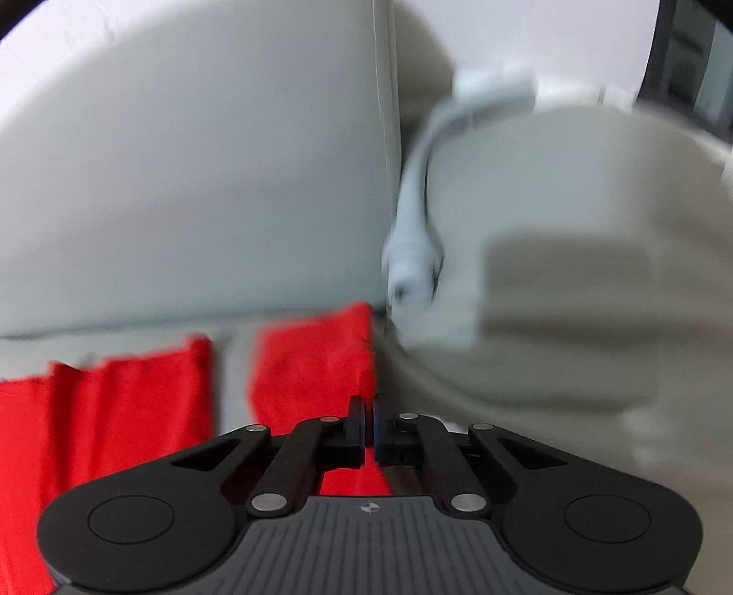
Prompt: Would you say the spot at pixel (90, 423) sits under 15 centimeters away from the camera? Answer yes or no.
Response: No

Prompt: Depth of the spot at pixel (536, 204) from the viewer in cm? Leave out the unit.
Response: 19.8

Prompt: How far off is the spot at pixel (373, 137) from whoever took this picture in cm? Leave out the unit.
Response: 21.9

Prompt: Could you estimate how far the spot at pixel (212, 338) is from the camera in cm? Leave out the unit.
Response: 26.4

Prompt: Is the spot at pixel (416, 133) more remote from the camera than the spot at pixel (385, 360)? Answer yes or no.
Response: Yes

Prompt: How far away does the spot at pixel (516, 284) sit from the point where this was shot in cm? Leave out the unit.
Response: 18.7

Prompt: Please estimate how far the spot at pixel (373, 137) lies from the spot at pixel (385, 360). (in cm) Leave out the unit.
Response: 15.7

